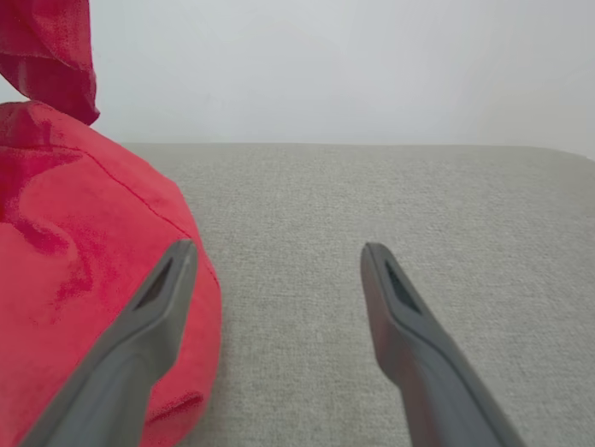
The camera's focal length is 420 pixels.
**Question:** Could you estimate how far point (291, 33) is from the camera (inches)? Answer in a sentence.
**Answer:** From the viewpoint of this photo, point (291, 33) is 20.6 in away.

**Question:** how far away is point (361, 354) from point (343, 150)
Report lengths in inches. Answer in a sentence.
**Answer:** distance from point (343, 150) to point (361, 354) is roughly 9.9 in

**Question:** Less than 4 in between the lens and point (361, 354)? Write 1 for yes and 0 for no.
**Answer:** 0

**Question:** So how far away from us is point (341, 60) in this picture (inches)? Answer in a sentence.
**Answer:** The distance from the camera to point (341, 60) is 21.4 in.

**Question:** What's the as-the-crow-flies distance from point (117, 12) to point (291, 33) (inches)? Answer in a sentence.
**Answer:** Between point (117, 12) and point (291, 33), the distance is 8.8 in.

